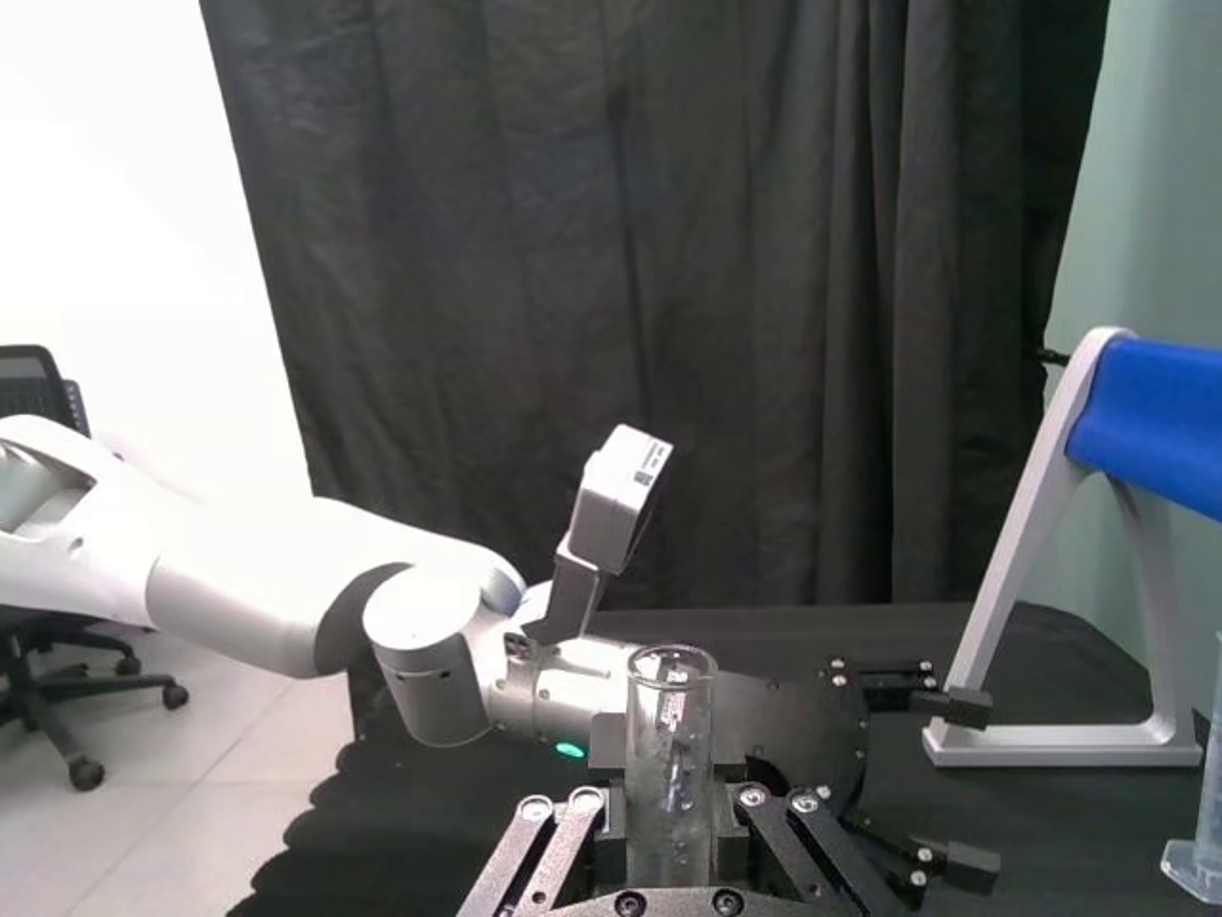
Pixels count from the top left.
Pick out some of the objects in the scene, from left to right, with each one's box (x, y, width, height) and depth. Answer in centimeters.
1. black office chair: [0, 346, 189, 445], 187.6 cm
2. black curtain: [202, 0, 905, 608], 101.0 cm
3. white metal stand: [922, 329, 279, 439], 43.2 cm

